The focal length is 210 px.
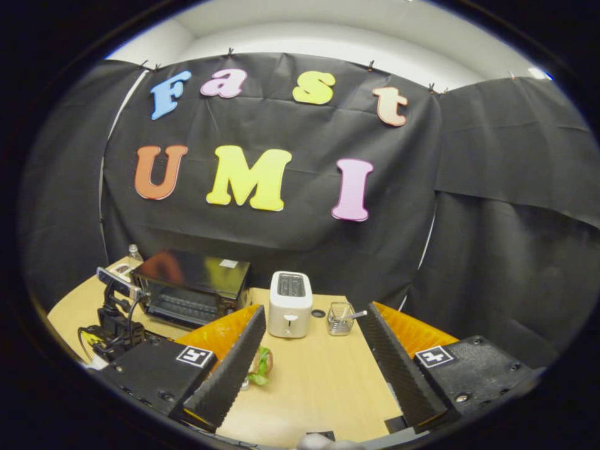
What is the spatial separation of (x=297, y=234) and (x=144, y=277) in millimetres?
619

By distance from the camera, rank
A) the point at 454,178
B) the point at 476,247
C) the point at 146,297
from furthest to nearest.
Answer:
the point at 454,178
the point at 476,247
the point at 146,297

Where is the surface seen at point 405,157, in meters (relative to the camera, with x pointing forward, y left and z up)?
(0.814, -0.499, 0.370)

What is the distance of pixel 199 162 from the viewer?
787 mm

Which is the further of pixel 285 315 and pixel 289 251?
pixel 289 251

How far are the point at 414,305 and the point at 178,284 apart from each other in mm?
1055

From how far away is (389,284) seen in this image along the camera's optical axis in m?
0.908

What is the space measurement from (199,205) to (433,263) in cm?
114.4

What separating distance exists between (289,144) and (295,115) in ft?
0.544

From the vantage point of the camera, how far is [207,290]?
1.430 ft

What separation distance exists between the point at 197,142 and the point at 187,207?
34.6cm

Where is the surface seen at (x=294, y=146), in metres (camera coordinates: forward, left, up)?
(0.808, 0.029, 0.386)

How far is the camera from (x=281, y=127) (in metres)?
0.788

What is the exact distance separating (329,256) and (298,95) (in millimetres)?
870

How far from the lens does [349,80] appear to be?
749 mm

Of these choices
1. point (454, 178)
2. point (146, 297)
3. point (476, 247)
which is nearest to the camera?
point (146, 297)

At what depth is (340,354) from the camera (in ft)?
1.540

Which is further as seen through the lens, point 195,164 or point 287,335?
point 195,164

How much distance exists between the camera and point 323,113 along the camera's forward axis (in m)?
0.780

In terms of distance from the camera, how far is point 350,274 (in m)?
0.891

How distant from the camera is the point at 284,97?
29.70 inches

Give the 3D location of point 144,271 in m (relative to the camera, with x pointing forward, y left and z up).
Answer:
(0.427, 0.449, -0.146)
